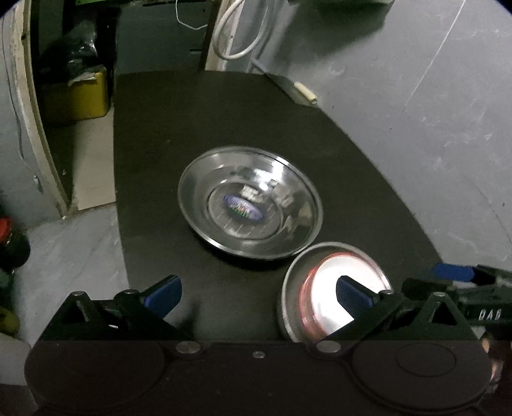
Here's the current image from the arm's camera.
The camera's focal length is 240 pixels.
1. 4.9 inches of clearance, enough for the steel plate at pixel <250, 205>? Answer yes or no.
No.
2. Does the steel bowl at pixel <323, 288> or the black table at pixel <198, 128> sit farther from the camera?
The black table is the farther one.
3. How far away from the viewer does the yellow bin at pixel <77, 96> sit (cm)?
The depth is 108.6 centimetres.
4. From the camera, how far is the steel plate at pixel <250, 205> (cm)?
Approximately 28.4 centimetres.
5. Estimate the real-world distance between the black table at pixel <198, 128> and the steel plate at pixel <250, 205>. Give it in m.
Best guess: 0.178 metres.
